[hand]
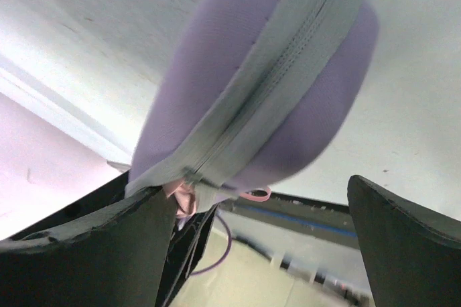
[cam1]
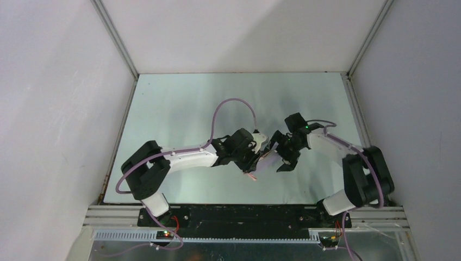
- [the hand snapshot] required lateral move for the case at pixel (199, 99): left
